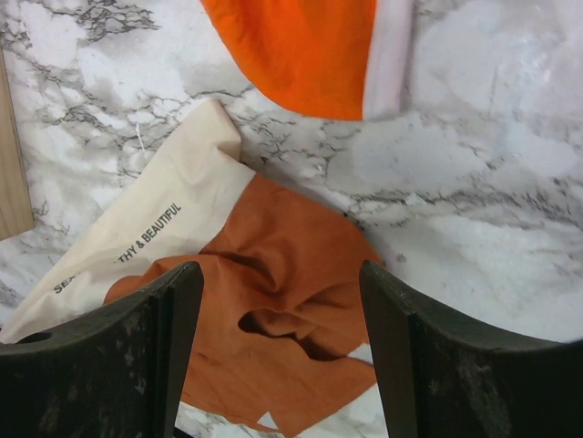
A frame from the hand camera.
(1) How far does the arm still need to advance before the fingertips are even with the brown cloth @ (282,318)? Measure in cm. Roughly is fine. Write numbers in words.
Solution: two centimetres
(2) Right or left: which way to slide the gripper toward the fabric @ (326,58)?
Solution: right
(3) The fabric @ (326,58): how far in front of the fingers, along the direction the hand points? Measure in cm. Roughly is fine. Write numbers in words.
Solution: nine centimetres
